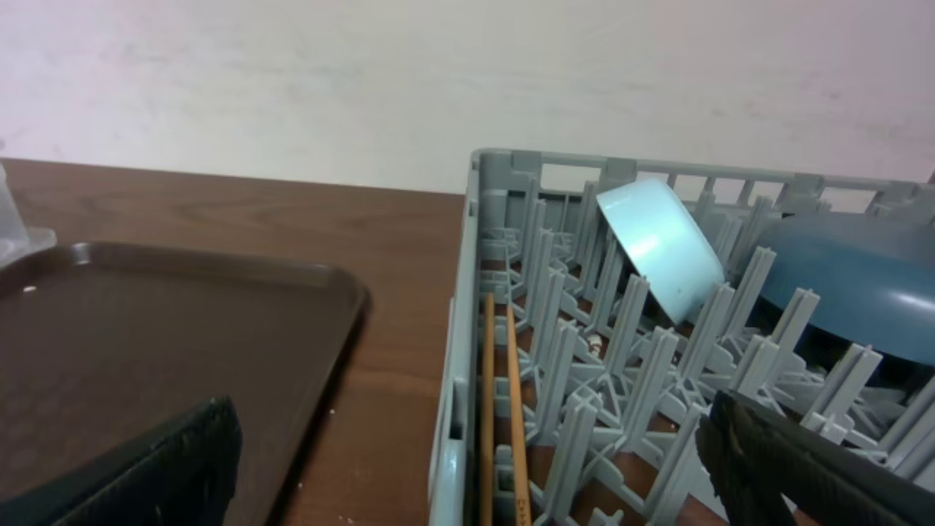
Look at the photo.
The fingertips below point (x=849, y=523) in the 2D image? No.
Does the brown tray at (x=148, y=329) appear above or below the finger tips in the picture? In the picture, the brown tray at (x=148, y=329) is above the finger tips.
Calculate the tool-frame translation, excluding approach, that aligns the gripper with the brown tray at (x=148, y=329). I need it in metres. You'd move 0.241 meters to the left and 0.124 meters down.
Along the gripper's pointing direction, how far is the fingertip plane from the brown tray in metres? Approx. 0.230 meters.
